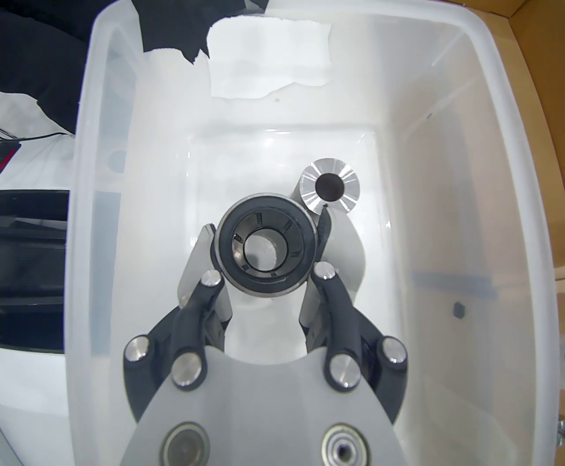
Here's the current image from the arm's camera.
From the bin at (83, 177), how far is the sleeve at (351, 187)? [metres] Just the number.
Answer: 0.131
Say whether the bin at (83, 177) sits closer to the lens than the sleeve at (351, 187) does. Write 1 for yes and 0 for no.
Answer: 1
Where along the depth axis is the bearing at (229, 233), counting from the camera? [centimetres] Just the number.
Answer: 11.0
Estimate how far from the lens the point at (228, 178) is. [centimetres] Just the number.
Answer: 17.9
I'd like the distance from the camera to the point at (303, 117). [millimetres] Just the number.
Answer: 174
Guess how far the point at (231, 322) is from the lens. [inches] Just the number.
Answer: 6.4
